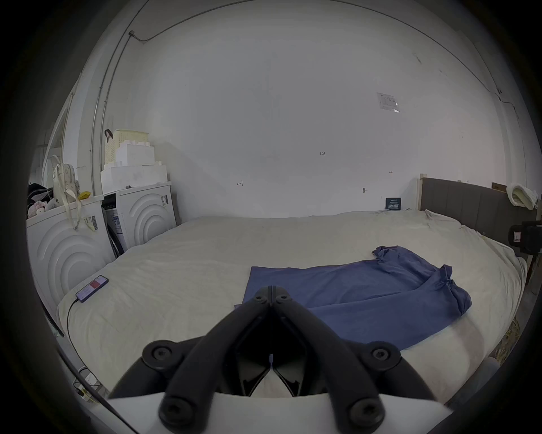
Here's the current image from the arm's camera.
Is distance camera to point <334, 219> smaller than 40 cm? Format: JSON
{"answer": false}
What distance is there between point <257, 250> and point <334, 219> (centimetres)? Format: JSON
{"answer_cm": 61.1}
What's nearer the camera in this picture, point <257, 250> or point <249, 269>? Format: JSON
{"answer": "point <249, 269>"}
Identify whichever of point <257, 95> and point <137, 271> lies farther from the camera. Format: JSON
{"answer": "point <257, 95>"}
